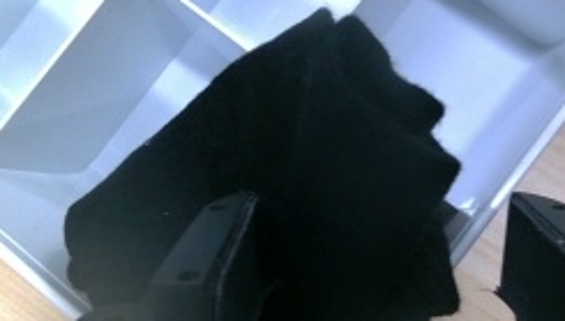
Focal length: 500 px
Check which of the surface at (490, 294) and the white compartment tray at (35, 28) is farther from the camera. Probably the white compartment tray at (35, 28).
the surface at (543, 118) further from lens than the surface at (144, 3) no
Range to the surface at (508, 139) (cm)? 15.4 centimeters.
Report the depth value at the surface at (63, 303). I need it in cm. Depth: 10.7 centimeters.
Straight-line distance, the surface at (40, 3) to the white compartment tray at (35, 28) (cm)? Straight line: 1.1 centimeters.
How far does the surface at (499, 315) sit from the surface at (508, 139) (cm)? approx 7.0 centimeters
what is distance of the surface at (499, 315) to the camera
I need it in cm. 17.8 centimeters or so.
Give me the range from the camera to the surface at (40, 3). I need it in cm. 22.2 centimeters.
